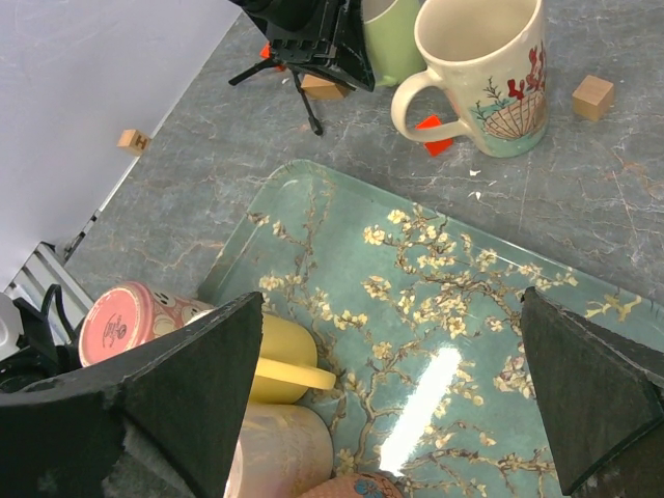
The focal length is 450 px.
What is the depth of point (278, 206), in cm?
51.0
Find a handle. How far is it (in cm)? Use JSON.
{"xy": [424, 80], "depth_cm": 33.2}
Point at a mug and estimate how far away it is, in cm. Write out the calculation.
Position in the image: (479, 36)
Endpoints: (407, 78), (545, 78)
Size in pixels = 545 - 407 = 138 px
Actual size ≈ 10.7 cm
Distance = focal length × actual size / size in pixels = 450 × 10.7 / 138 = 34.9 cm
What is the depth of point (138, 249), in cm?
59.1
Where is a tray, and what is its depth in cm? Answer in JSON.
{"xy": [396, 280], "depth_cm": 41.6}
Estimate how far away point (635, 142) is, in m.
0.380
